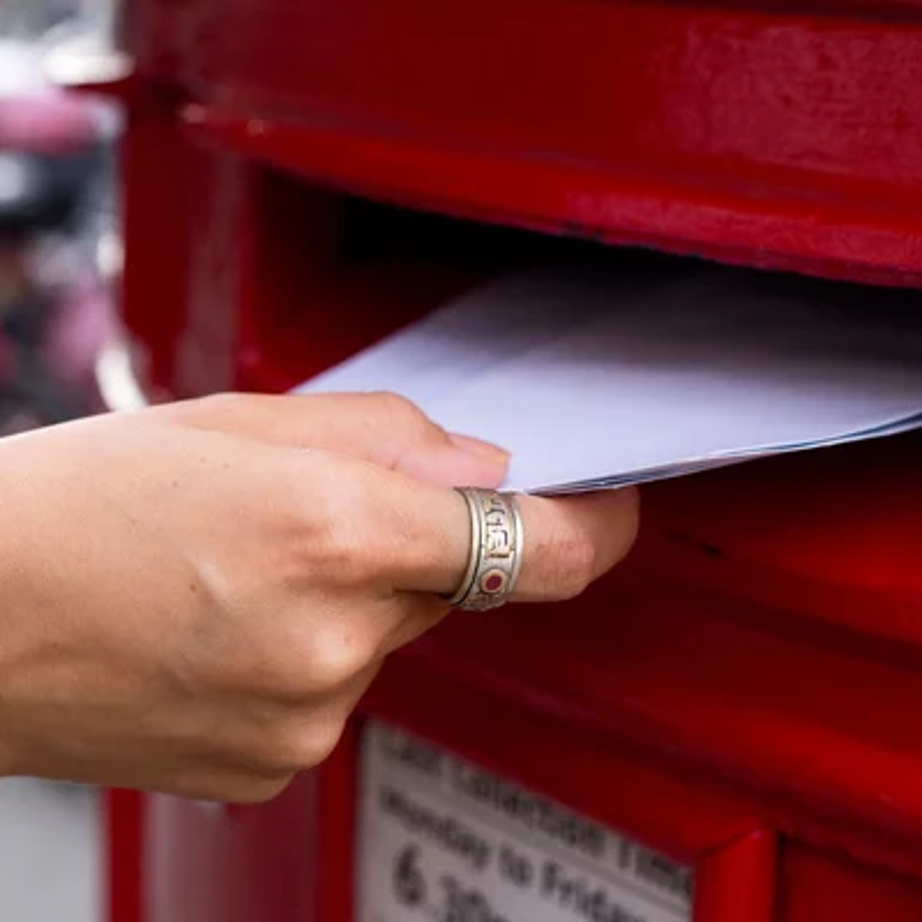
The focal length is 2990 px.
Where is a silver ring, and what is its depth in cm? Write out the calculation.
Location: (489, 552)
Opposite edges: (482, 609), (496, 492)
Size in the image = sqrt((496 - 482)^2 + (609 - 492)^2) = 118 px
Real size ≈ 2.0 cm
Distance = focal length * real size / size in the image = 2990 * 2.0 / 118 = 50.7 cm
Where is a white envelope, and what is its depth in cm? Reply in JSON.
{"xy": [685, 372], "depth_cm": 54.5}
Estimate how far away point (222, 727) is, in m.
0.519
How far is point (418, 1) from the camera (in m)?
0.548
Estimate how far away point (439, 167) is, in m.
0.540
